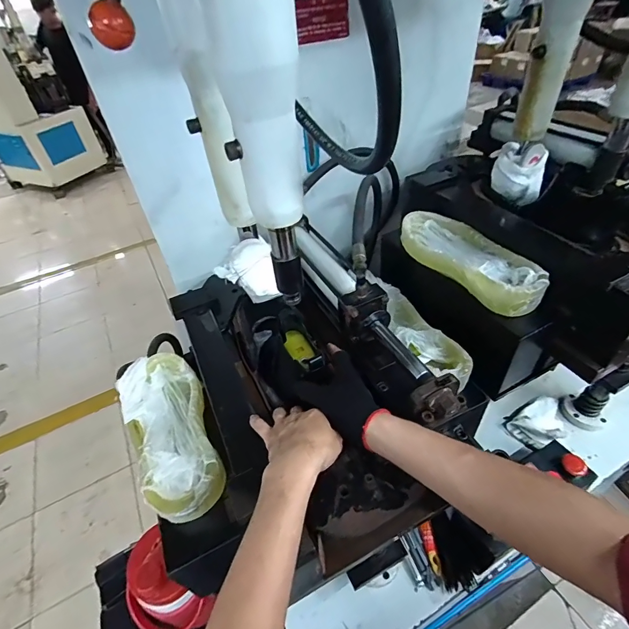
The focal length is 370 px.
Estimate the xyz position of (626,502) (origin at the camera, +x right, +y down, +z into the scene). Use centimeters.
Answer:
(115.5, 69.8, 137.6)

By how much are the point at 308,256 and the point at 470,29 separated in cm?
65.8

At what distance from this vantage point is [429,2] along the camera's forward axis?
2.568 feet

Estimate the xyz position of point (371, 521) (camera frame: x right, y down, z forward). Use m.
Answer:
(0.064, 0.233, 0.418)

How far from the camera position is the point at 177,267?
2.630 feet

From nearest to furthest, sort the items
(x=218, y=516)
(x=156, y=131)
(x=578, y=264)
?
(x=218, y=516)
(x=578, y=264)
(x=156, y=131)

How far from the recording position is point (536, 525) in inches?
12.57

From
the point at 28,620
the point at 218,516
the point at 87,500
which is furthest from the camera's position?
the point at 87,500

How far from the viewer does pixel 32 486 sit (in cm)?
164.8

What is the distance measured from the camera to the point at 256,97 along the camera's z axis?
0.302 meters

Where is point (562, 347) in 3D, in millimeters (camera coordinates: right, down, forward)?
(399, 53, 597)

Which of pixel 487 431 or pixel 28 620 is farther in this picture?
pixel 28 620

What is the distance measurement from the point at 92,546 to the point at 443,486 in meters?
1.610

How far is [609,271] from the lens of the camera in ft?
1.738

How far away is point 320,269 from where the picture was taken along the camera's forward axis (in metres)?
0.635

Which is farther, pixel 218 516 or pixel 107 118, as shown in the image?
pixel 107 118

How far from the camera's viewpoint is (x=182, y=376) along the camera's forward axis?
0.647 metres

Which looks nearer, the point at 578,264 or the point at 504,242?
the point at 578,264

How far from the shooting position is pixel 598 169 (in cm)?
61.0

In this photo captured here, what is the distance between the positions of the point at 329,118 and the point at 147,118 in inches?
13.59

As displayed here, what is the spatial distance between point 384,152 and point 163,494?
0.476m

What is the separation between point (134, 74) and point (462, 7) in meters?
0.695

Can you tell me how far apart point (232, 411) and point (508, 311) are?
0.447 meters
